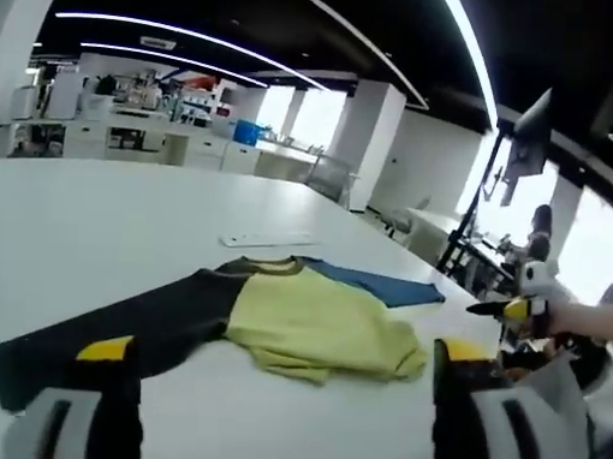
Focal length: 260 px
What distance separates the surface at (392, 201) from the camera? 518 centimeters
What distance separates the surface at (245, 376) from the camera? 25 centimeters
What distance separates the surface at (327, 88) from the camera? 539 centimeters
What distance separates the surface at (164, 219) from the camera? 50 centimeters
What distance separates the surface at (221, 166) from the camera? 237 centimeters
